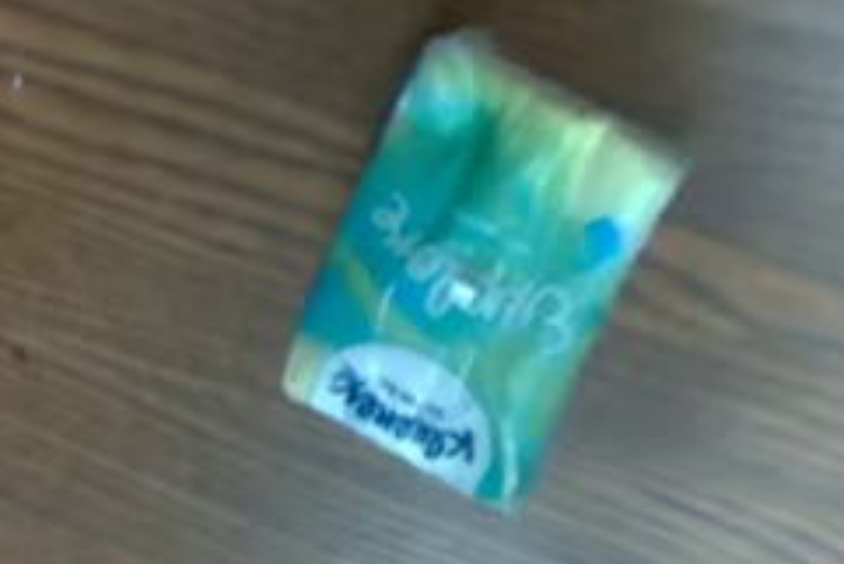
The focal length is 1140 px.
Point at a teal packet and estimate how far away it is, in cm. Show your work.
Position in the image: (516, 187)
Endpoints: (386, 450), (562, 91)
Size in the image = sqrt((562 - 386)^2 + (450 - 91)^2) = 400 px
Physical size ≈ 7.3 cm
Depth = focal length * physical size / size in the image = 1140 * 7.3 / 400 = 20.8 cm
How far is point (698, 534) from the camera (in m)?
0.240
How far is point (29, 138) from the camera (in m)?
0.238
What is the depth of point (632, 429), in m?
0.235
